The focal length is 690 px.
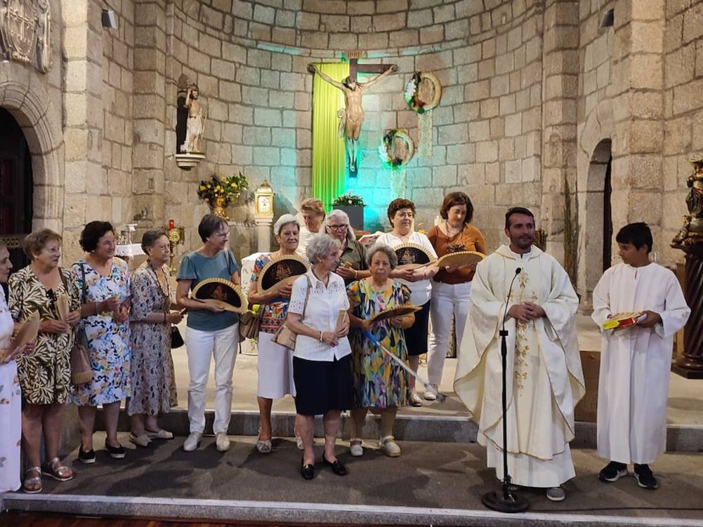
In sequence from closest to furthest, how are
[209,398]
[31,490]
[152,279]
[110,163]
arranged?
[31,490]
[152,279]
[209,398]
[110,163]

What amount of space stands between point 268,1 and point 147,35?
317 centimetres

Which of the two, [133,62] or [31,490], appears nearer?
[31,490]

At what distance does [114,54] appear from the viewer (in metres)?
8.61

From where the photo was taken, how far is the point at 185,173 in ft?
34.3

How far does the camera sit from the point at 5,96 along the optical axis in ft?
20.5

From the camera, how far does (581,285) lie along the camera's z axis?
8.75 metres

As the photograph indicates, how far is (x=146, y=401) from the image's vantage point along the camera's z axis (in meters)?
4.20

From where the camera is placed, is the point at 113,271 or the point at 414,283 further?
the point at 414,283

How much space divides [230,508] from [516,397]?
5.11 feet

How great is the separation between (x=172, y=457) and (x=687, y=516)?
9.17 ft

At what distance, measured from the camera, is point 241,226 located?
1141 cm

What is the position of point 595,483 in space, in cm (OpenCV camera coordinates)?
(135, 121, 382)

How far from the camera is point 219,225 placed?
4079 millimetres

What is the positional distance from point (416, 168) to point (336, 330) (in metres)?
8.49

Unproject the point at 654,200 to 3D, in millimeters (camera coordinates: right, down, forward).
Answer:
(3004, -626, 6876)

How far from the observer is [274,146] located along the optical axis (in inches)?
477

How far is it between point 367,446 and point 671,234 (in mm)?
4063

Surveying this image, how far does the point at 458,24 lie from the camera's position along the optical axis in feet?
37.9

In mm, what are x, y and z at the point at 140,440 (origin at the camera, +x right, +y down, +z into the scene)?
(-1313, 1099, 4241)

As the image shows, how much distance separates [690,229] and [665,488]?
2745mm

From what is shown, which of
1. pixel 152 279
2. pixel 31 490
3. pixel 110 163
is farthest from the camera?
pixel 110 163

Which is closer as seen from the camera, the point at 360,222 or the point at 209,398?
the point at 209,398
